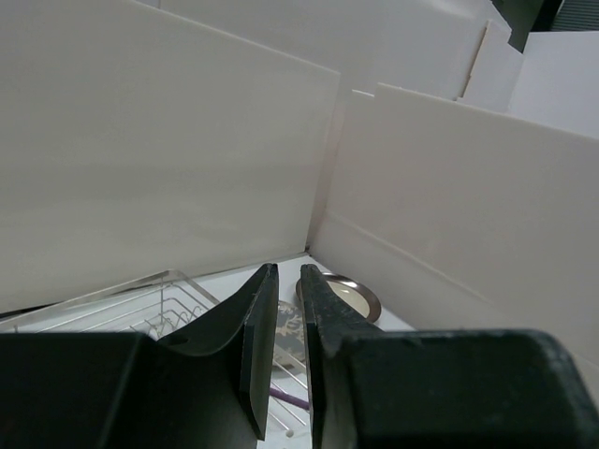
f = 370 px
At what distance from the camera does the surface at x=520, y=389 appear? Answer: 3.0 centimetres
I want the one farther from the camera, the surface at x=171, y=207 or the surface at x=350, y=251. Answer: the surface at x=350, y=251
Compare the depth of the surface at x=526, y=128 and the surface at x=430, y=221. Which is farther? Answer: the surface at x=430, y=221
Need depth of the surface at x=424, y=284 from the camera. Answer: 95.5 centimetres
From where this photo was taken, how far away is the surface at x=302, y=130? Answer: 99.1 centimetres
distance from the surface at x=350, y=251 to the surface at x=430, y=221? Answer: 27.5 centimetres
